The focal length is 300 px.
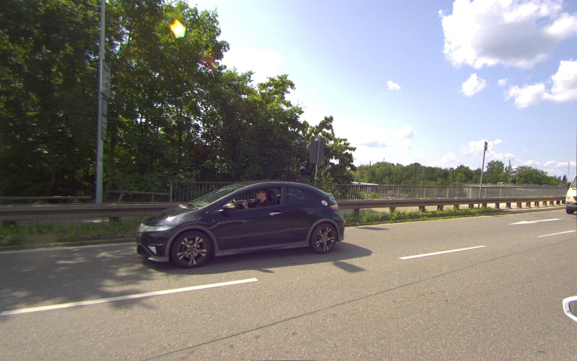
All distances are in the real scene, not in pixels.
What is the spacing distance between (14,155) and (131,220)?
7.38m

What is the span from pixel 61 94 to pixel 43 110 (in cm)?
84

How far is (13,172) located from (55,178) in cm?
130

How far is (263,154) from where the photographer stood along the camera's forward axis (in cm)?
1339

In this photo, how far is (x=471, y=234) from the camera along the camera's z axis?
27.7 ft

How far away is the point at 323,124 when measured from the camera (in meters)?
18.5

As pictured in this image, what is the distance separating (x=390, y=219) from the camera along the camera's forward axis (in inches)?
436

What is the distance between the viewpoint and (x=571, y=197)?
16163 mm

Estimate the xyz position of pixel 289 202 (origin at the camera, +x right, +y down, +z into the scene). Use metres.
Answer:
(-0.03, 0.40, 6.14)

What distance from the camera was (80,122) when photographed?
10872 millimetres

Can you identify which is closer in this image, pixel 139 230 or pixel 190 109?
pixel 139 230

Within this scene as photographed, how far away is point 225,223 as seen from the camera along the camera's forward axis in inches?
201

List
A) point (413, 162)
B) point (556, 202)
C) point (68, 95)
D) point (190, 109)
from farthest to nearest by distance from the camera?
1. point (413, 162)
2. point (556, 202)
3. point (190, 109)
4. point (68, 95)

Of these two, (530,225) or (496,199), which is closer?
(530,225)

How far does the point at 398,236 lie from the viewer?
800cm

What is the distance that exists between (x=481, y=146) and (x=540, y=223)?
559 centimetres

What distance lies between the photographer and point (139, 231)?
719cm

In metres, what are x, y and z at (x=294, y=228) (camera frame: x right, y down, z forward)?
(0.07, 0.87, 5.86)

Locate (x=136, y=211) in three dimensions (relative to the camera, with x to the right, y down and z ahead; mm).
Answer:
(-3908, 689, 7489)

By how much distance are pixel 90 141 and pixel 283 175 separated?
10192mm

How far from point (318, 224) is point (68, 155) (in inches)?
389

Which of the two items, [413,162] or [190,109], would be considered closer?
[190,109]

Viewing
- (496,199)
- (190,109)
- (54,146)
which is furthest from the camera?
(496,199)
